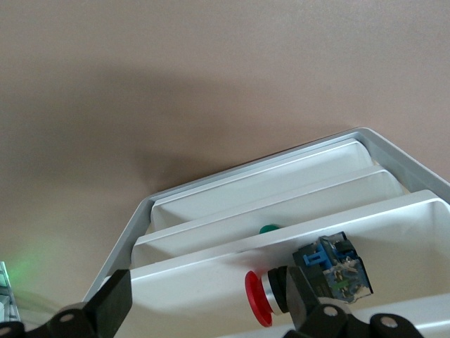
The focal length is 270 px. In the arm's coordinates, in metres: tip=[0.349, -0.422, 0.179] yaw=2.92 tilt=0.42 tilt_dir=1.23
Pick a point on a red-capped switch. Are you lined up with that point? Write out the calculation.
Red-capped switch: pixel (261, 299)
Where the gripper would land: (225, 150)
Offset right in the picture ~ 0.031 m
Offset up in the picture ~ -0.021 m
Picture right, in the arm's axes = (cos(yaw), sin(yaw)) = (cos(2.92), sin(2.92)) = (-0.976, 0.220)
Picture up, in the arm's axes = (-sin(yaw), cos(yaw)) = (-0.220, -0.976)
Move = offset right * picture right + offset up * picture up = 0.031 * (-0.976, 0.220) + (-0.021) * (-0.220, -0.976) = (-0.026, 0.027) m
Target = tip + move = (0.349, -0.422) + (-0.026, 0.027) = (0.323, -0.395) m
Distance to move = sqrt((-0.026)**2 + 0.027**2) = 0.037 m
Lined up (within 0.02 m)? 0.037 >= 0.02, so no
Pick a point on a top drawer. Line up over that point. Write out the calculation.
Top drawer: pixel (211, 270)
Where the gripper would land: (225, 150)
Offset right in the picture ~ -0.003 m
Offset up in the picture ~ -0.024 m
Picture right, in the arm's axes = (cos(yaw), sin(yaw)) = (cos(2.92), sin(2.92)) = (-0.976, 0.220)
Picture up, in the arm's axes = (-sin(yaw), cos(yaw)) = (-0.220, -0.976)
Move = offset right * picture right + offset up * picture up = -0.003 * (-0.976, 0.220) + (-0.024) * (-0.220, -0.976) = (0.008, 0.023) m
Target = tip + move = (0.349, -0.422) + (0.008, 0.023) = (0.357, -0.399) m
Distance to move = sqrt(0.008**2 + 0.023**2) = 0.024 m
Already lined up (within 0.02 m)? 0.024 >= 0.02, so no
